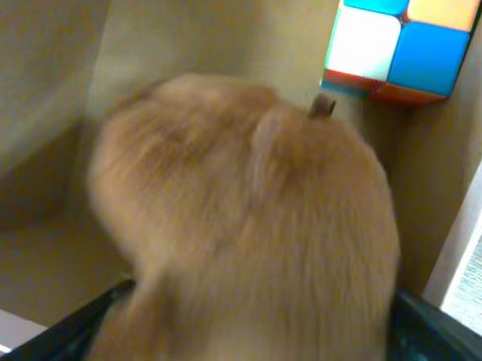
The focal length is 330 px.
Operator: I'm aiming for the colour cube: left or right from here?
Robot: right
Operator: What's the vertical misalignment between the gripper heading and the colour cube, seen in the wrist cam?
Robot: up by 6.8cm
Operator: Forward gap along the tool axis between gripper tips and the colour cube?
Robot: about 6.6cm
